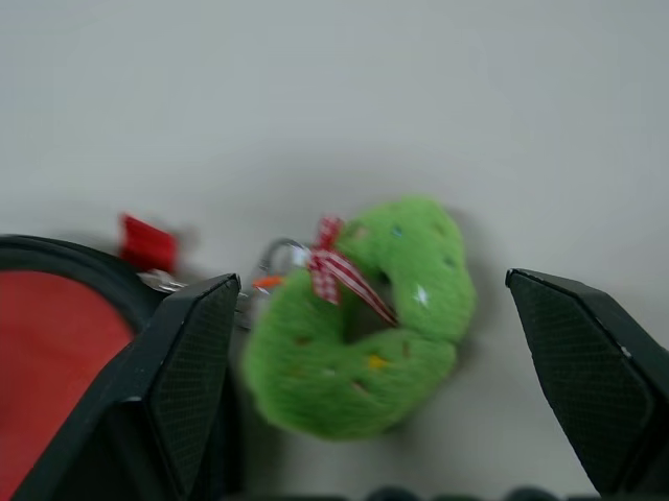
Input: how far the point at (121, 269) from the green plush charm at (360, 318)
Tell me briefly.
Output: Looks like 82 mm.
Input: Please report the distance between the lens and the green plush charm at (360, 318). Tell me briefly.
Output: Looks like 130 mm.
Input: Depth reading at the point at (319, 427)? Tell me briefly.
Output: Looks like 105 mm.
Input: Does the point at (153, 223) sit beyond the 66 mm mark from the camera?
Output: yes
